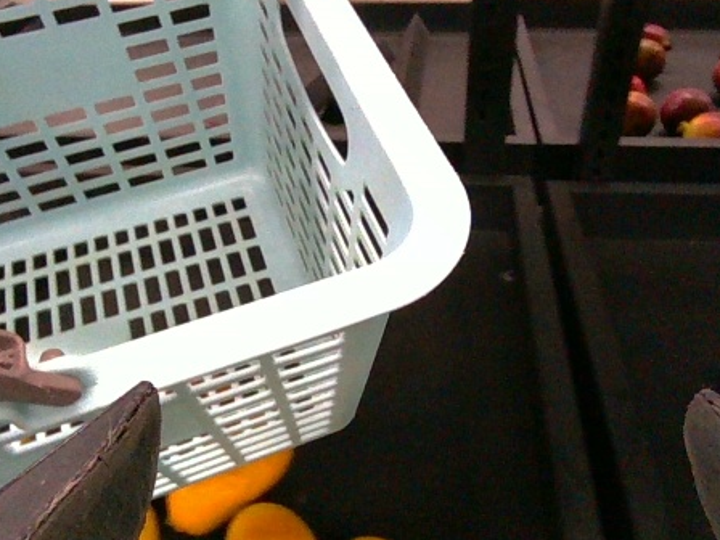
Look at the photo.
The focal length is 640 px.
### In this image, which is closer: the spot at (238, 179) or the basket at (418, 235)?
basket at (418, 235)

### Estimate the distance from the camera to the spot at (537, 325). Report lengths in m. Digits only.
0.585

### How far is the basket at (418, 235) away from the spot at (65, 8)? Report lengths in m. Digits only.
0.270

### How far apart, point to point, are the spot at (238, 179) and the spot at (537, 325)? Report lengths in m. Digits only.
0.303

